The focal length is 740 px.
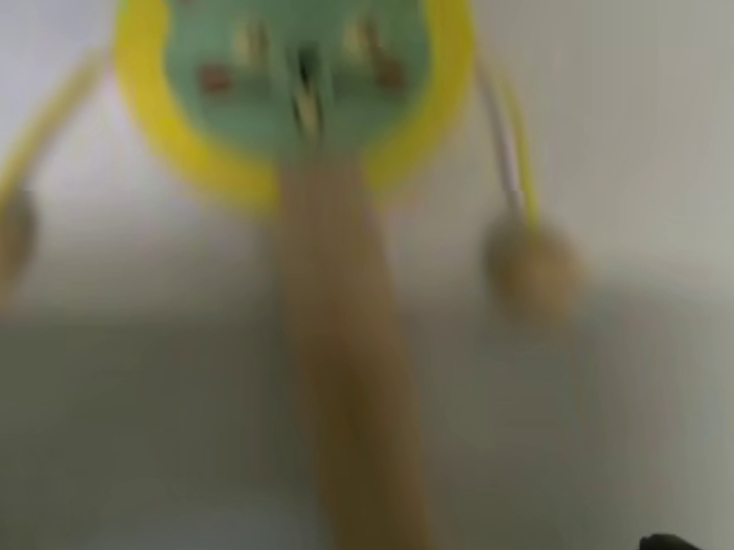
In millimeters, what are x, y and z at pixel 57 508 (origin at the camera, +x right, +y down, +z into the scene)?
(-43, 33, 97)

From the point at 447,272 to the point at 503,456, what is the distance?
0.029 metres

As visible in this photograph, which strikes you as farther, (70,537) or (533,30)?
(533,30)

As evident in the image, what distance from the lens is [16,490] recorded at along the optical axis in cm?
9.6

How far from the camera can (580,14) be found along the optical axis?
0.124 m

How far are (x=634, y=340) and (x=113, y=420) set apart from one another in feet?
0.261

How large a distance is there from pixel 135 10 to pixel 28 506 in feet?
0.244

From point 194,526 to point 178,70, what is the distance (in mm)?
67

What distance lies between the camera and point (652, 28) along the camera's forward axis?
0.415 feet

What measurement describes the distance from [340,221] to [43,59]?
0.050 meters

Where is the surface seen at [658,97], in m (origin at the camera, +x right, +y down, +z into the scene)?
(0.046, -0.028, 0.125)

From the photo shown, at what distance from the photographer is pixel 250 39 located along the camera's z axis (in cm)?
11.2

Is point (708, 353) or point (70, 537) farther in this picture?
point (708, 353)

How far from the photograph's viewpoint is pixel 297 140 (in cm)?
11.0

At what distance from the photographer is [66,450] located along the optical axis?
3.86 inches

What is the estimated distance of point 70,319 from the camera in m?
0.101

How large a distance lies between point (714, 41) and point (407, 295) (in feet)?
0.218

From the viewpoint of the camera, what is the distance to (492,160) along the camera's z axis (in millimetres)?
118

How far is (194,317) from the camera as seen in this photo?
0.343ft

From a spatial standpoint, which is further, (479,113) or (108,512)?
(479,113)

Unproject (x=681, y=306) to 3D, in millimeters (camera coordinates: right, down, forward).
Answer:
(48, 5, 121)
